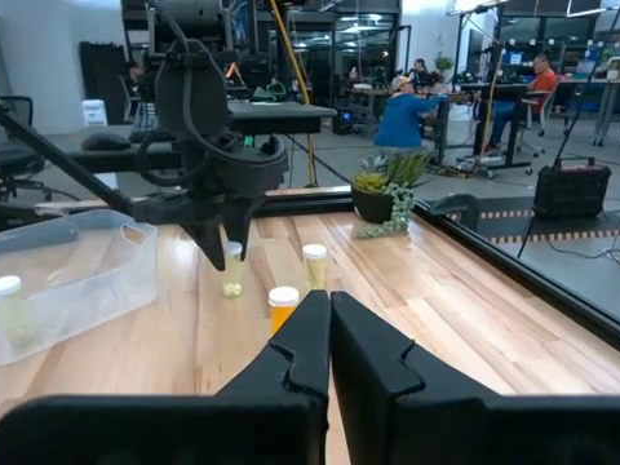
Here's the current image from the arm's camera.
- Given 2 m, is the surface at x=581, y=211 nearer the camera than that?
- No.
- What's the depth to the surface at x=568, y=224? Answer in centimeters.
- Approximately 356.9 cm.
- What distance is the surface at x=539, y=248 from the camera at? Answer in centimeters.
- Approximately 311.6 cm.
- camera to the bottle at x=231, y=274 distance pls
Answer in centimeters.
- Approximately 49.6 cm.
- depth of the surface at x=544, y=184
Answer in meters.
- Approximately 3.572 m.
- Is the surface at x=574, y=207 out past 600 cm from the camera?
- No.
